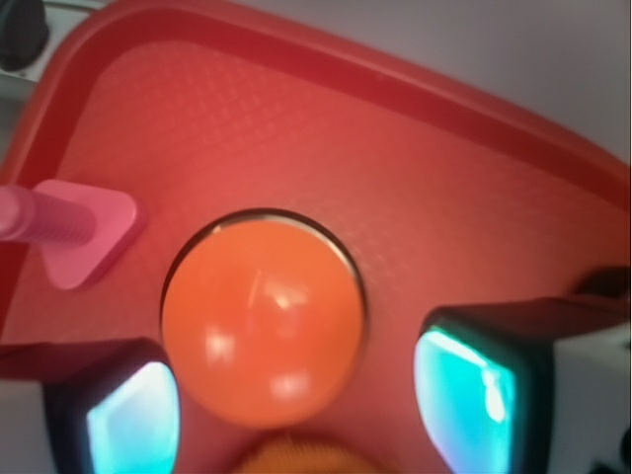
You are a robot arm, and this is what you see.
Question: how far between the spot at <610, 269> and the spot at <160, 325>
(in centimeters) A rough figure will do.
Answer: 21 centimeters

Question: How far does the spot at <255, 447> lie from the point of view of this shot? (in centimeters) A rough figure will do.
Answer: 13 centimeters

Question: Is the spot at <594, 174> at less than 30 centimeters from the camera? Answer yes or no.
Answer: yes

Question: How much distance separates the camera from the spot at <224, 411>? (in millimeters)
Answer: 108 millimeters

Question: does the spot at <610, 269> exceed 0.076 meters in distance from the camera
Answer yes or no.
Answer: yes

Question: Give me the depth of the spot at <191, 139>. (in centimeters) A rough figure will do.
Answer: 15 centimeters

